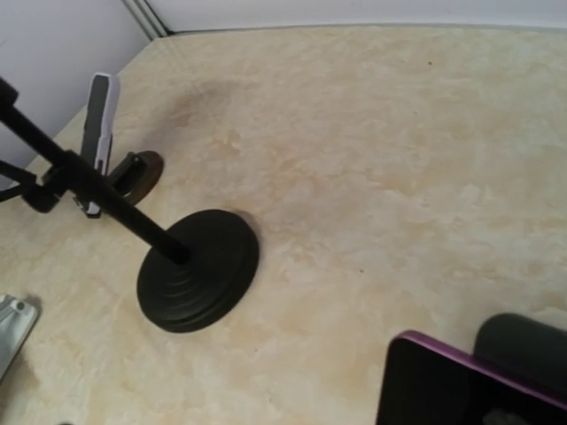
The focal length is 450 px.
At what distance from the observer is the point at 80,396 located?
1.120 ft

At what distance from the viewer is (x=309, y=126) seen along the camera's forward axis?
0.428 metres

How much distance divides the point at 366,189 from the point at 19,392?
36.7 cm

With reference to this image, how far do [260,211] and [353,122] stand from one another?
11.8 cm

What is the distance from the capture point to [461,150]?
1.070ft

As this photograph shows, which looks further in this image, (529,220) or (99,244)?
(99,244)

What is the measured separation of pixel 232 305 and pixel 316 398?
0.101 meters

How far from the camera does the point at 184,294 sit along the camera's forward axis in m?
0.337

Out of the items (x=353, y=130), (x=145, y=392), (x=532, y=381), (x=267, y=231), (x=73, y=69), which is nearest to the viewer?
(x=532, y=381)

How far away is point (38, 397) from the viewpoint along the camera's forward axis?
362mm

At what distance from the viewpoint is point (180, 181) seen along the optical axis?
1.540 ft

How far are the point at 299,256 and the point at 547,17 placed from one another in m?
0.337

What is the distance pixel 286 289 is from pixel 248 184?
0.421 feet

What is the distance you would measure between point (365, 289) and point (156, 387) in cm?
16.8

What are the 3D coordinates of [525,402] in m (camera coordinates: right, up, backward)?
(0.093, -0.071, -0.150)

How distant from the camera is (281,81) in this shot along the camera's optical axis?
20.00 inches

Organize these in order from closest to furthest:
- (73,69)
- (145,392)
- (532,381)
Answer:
(532,381) → (145,392) → (73,69)

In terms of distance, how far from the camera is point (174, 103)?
600 millimetres

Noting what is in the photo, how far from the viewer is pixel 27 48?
2.365 ft

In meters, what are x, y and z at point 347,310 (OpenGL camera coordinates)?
(0.045, -0.063, -0.288)

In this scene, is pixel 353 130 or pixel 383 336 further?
pixel 353 130

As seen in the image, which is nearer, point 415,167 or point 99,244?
point 415,167

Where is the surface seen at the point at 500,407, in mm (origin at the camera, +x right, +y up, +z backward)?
(86, -76, -158)
